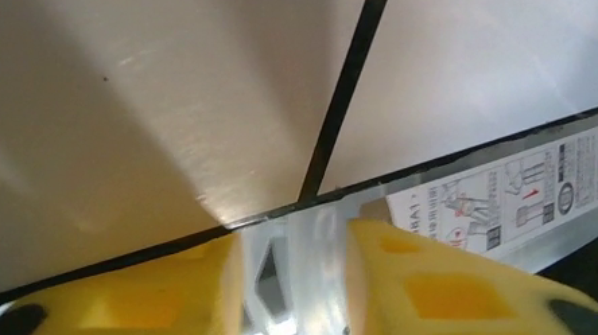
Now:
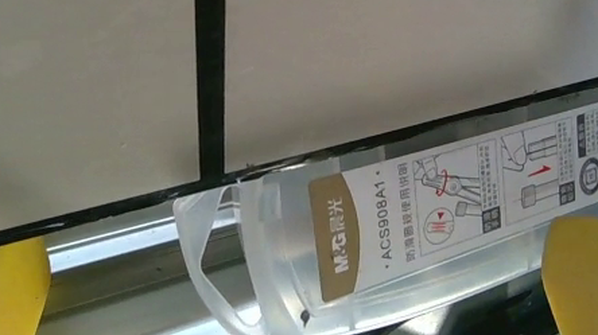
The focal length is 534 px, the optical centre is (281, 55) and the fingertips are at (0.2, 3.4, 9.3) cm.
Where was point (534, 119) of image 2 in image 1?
[529, 149]
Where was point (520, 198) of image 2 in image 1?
[515, 218]
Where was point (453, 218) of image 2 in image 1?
[466, 237]
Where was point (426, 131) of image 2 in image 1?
[455, 159]
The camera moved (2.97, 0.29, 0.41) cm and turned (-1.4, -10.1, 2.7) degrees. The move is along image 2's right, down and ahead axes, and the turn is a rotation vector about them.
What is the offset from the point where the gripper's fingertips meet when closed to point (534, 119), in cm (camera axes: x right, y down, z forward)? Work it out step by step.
In image 1: (529, 149)
Lens distortion: small
Without the rotation = (529, 149) rotated by (1.4, 10.1, -2.7) degrees = (658, 130)
Shift in x = 658 - 534 = 124 px
Pixels from centre = 658 - 281 = 377 px
Depth = (focal length * move right - pixels from centre * move ahead) / shift = (534 * 2.97 - 377 * 0.41) / 124 = (1585.98 - 154.57) / 124 = 1431.41 / 124 = 11.5 cm
Right of the camera = (x - centre x) * depth / focal length = (534 - 281) * 11.5 / 534 = 5.4 cm
Down from the camera = (y - centre y) * depth / focal length = (119 - 55) * 11.5 / 534 = 1.4 cm
From the fingertips = (right, down, depth) - fingertips = (5.4, 1.4, 11.5) - (0.2, 3.4, 9.3) = (5.2, -2.0, 2.2) cm
Between the fingers? no
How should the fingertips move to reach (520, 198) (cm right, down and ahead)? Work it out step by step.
In image 1: (515, 218)
Lens distortion: small
Without the rotation = (515, 218) rotated by (1.4, 10.1, -2.7) degrees = (644, 205)
Shift in x = 644 - 520 = 124 px
Pixels from centre = 644 - 281 = 363 px
Depth = (focal length * move right - pixels from centre * move ahead) / shift = (534 * 2.97 - 363 * 0.41) / 124 = (1585.98 - 148.83) / 124 = 1437.15 / 124 = 11.6 cm
Right of the camera = (x - centre x) * depth / focal length = (520 - 281) * 11.6 / 534 = 5.2 cm
Down from the camera = (y - centre y) * depth / focal length = (198 - 55) * 11.6 / 534 = 3.1 cm
From the fingertips = (right, down, depth) - fingertips = (5.2, 3.1, 11.6) - (0.2, 3.4, 9.3) = (5.0, -0.3, 2.3) cm
Between the fingers? no
